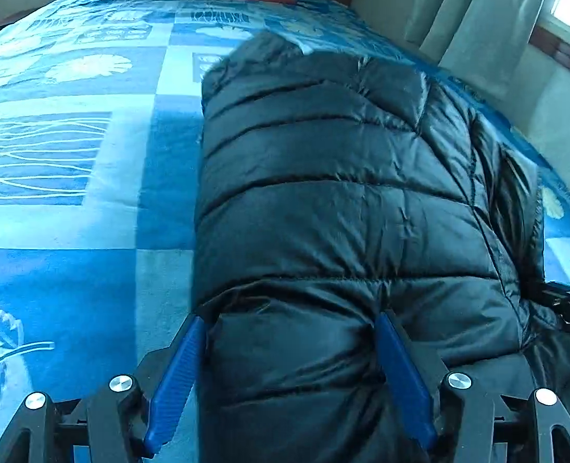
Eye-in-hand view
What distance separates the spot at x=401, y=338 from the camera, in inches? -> 3.6 in.
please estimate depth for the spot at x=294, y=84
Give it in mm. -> 186 mm.
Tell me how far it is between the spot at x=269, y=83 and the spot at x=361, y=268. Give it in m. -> 0.137 m.
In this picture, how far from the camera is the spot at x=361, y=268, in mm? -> 127 mm.
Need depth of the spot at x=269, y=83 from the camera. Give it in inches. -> 7.6 in.
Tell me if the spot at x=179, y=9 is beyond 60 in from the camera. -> No.
